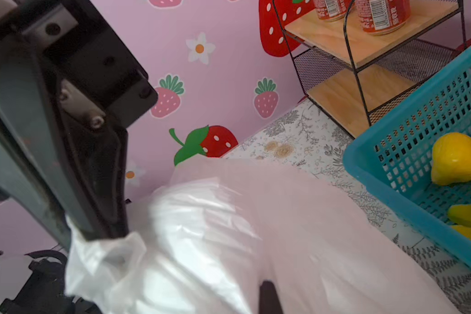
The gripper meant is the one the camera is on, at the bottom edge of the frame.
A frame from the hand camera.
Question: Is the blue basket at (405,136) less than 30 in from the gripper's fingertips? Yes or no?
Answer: yes

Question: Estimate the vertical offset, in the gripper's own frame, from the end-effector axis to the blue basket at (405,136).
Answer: 3.9 in down

